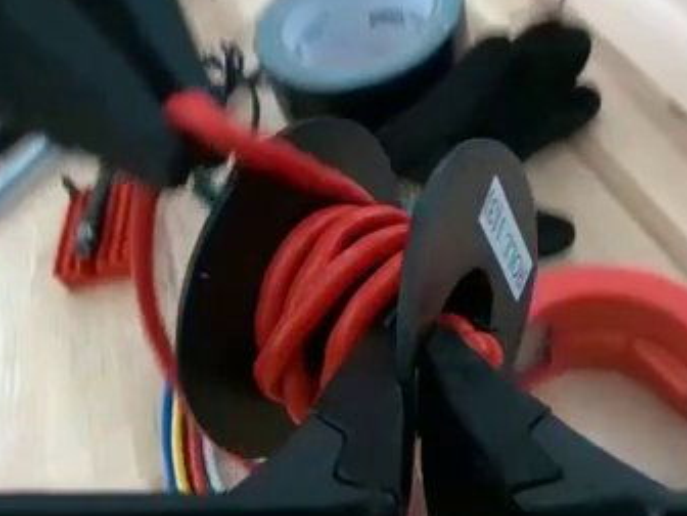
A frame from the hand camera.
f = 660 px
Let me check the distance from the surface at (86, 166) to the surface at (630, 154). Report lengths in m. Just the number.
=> 0.322
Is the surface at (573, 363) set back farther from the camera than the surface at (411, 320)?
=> yep
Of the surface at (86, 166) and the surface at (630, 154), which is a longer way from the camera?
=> surface at (86, 166)
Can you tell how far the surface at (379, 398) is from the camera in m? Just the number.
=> 0.078
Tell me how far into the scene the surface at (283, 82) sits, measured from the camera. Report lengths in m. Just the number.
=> 0.309
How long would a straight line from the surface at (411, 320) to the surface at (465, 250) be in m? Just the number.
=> 0.022
